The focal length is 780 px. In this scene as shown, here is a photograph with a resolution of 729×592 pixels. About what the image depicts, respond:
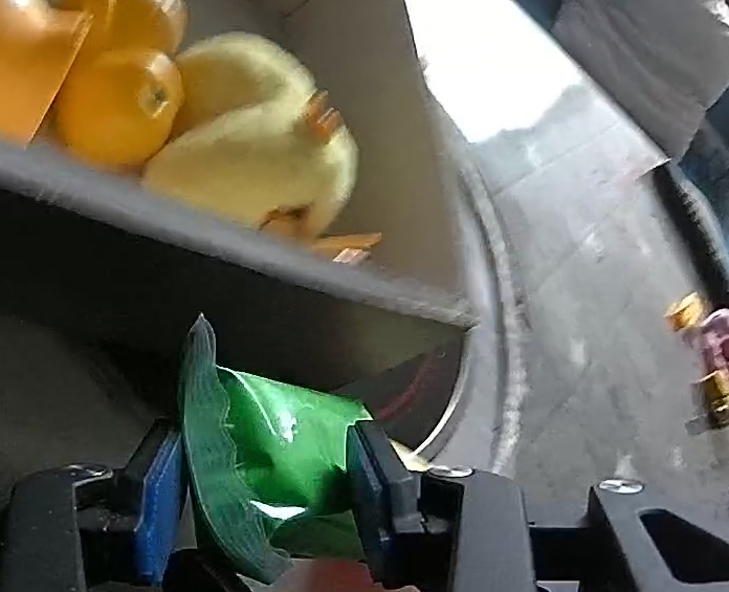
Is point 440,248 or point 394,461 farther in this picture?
point 440,248

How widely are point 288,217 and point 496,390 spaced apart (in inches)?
6.70

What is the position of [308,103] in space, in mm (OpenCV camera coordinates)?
(-16, -58, 230)

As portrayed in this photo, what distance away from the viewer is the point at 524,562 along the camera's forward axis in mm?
83

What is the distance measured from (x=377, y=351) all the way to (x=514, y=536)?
147 mm

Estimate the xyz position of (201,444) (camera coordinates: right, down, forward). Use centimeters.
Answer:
(-2.9, 2.7, 13.6)

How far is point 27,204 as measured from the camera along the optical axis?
0.140 metres

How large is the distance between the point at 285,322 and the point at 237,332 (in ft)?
0.046

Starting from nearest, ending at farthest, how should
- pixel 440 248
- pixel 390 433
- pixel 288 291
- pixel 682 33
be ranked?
pixel 288 291, pixel 440 248, pixel 390 433, pixel 682 33

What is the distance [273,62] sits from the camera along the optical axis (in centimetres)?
24.0

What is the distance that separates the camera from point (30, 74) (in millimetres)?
169

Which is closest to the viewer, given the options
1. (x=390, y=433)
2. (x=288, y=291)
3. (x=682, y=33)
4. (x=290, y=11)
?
(x=288, y=291)

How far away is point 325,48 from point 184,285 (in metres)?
0.172

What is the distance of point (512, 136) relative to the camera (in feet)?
1.604

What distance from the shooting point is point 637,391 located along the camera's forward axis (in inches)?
18.49

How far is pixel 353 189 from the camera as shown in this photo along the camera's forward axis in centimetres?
27.9

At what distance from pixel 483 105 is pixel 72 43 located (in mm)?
337

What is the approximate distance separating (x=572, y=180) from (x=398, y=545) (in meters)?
0.466

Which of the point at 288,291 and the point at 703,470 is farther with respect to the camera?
the point at 703,470

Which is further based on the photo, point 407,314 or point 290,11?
point 290,11

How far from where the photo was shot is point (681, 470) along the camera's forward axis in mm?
477

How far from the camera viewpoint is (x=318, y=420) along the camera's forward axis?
15.7 centimetres

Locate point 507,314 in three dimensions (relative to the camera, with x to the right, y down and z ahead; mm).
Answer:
(72, 10, 388)
